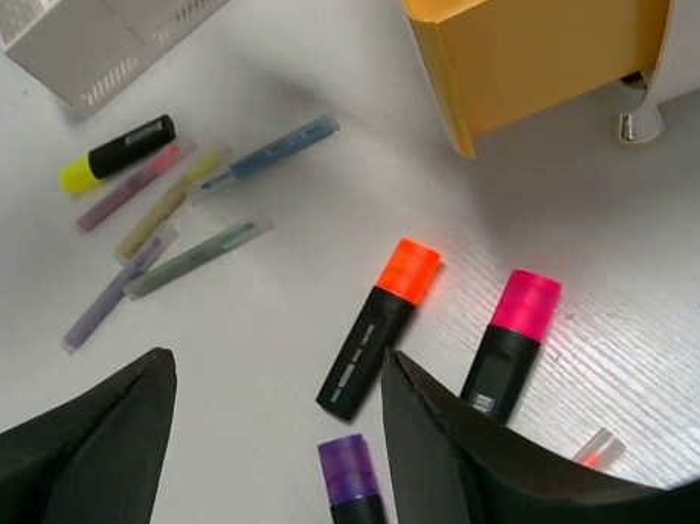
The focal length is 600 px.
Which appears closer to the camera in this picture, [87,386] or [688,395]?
[688,395]

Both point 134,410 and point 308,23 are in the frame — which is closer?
point 134,410

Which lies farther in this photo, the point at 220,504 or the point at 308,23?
the point at 308,23

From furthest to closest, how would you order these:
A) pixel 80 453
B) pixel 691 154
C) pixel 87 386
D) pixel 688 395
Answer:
pixel 87 386 > pixel 691 154 > pixel 688 395 > pixel 80 453

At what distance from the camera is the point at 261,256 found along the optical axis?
1.281 ft

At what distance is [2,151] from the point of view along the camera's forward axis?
54.5 cm

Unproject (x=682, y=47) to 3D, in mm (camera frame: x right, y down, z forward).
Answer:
(114, -73, 218)

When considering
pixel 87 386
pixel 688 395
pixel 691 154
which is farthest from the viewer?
pixel 87 386

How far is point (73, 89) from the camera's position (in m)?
0.486

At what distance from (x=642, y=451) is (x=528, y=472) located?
232mm

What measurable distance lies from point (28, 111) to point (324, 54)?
0.309 metres

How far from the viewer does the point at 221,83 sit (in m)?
0.466

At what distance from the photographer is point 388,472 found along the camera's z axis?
1.006 ft

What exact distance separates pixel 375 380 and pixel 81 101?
35.7 centimetres

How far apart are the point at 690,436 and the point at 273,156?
0.950 ft

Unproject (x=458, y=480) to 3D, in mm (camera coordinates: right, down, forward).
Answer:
(14, 29, 79)

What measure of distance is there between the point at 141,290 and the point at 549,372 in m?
0.272

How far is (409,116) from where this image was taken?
390 millimetres

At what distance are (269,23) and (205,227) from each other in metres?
0.174

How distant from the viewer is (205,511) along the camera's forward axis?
13.24 inches

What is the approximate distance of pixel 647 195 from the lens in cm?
31.8

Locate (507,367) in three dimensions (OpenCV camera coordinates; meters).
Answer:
(0.076, 0.052, 0.295)

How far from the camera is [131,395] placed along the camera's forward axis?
0.357 ft
